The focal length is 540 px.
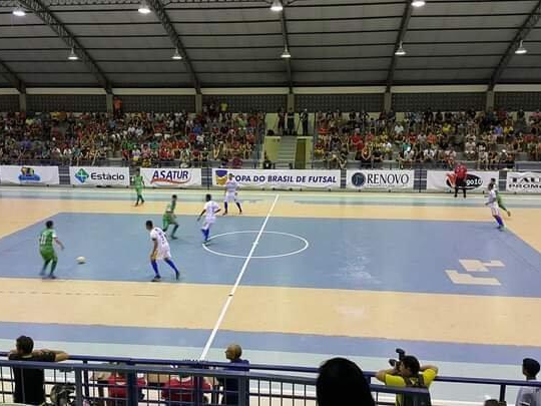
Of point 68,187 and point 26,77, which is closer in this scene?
point 68,187

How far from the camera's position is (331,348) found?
9.84 meters

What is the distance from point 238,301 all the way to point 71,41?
25.3 m

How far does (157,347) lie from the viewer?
9.80m

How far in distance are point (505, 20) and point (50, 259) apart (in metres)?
25.6

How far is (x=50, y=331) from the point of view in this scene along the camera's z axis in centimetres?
1048

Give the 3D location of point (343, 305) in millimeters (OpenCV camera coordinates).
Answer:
(1604, 2267, 12038)

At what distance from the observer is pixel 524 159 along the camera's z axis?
32.9 meters

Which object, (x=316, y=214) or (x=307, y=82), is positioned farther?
(x=307, y=82)

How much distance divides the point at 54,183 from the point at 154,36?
1031 centimetres

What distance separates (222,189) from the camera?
2908 cm

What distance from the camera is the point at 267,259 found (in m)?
15.6

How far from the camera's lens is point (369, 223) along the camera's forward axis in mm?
20741

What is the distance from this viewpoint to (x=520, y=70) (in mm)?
34586

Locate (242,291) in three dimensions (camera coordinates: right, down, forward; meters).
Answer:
(-0.66, 2.11, 12.85)

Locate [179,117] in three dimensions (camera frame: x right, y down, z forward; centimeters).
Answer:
(-643, -603, 3781)

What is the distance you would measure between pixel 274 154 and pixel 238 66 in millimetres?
6322

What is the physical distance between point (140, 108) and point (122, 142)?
5135 millimetres

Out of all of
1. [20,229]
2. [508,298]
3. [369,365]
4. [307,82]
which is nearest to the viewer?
[369,365]

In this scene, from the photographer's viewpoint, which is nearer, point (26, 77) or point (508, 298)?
point (508, 298)

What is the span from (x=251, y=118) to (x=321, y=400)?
35.5 metres

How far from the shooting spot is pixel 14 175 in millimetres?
30680

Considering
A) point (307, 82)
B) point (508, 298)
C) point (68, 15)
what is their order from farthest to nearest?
point (307, 82), point (68, 15), point (508, 298)
